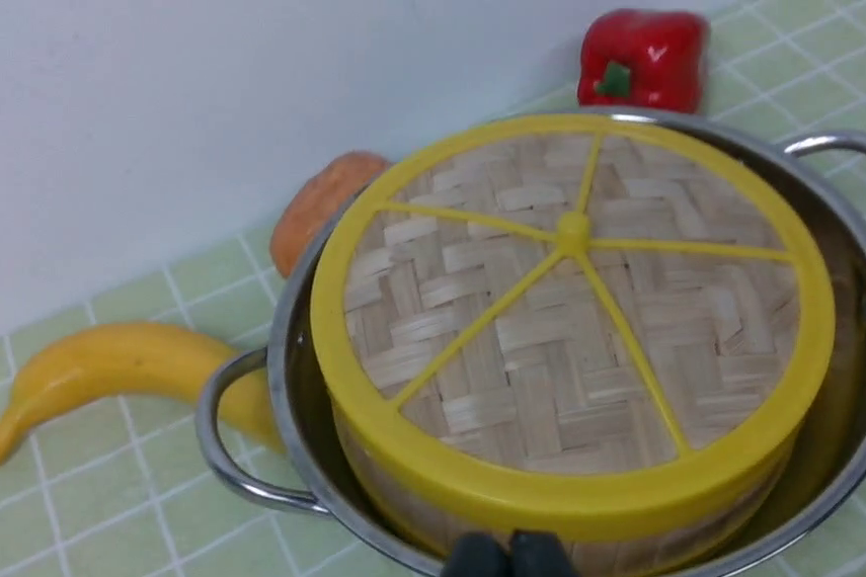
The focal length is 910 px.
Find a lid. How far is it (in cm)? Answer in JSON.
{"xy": [571, 312], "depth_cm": 34.1}
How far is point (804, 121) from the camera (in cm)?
55.4
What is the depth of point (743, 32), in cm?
61.0
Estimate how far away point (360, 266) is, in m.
0.360
